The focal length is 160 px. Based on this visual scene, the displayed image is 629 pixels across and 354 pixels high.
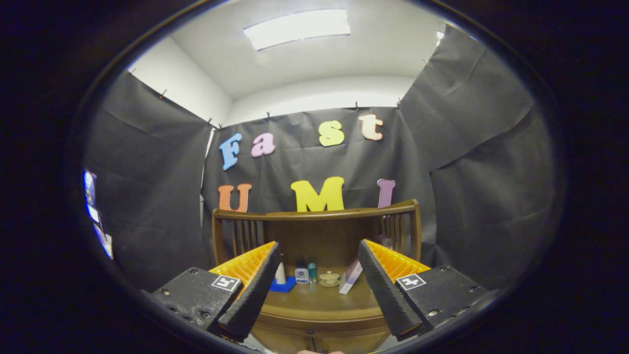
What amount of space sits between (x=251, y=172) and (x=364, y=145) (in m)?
0.89

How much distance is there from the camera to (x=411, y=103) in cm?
97.8

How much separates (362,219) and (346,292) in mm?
360

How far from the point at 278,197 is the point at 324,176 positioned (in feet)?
1.15

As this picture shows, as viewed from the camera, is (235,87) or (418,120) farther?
(235,87)

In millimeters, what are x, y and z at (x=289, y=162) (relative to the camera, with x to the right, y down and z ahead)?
(-218, -136, 1140)

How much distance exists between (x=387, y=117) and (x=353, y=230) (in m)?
1.14

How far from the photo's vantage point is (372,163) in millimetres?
1074

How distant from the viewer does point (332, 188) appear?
1.05m

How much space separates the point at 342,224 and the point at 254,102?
2.45 meters

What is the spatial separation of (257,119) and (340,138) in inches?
37.37

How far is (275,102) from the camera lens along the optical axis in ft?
6.46

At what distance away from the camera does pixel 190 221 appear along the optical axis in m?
0.87

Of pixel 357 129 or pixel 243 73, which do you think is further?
pixel 243 73

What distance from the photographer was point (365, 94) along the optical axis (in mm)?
1722

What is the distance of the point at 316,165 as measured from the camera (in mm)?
1115

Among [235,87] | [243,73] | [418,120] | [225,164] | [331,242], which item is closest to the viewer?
[331,242]

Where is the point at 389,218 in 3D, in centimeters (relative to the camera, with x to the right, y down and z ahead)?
(25.0, 16.1, 50.8)

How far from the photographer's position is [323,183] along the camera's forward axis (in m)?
1.07

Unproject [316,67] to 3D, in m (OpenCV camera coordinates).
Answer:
(-0.036, -1.912, 1.791)

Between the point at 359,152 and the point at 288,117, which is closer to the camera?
the point at 359,152

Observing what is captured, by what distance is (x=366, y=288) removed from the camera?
1.541ft

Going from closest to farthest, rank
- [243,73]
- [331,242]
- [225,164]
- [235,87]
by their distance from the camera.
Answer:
[331,242] → [225,164] → [243,73] → [235,87]
